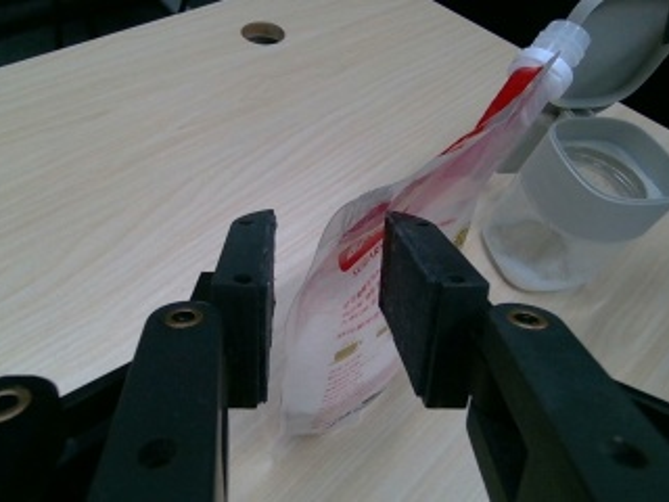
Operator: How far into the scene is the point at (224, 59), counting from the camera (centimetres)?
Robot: 45.8 centimetres
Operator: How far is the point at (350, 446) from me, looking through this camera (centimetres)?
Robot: 25.7 centimetres
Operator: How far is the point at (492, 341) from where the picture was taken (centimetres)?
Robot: 7.5 centimetres
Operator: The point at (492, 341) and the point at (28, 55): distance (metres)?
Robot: 1.775 metres
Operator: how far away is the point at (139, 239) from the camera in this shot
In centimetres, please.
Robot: 31.1 centimetres
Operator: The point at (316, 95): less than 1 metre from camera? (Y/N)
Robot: Y
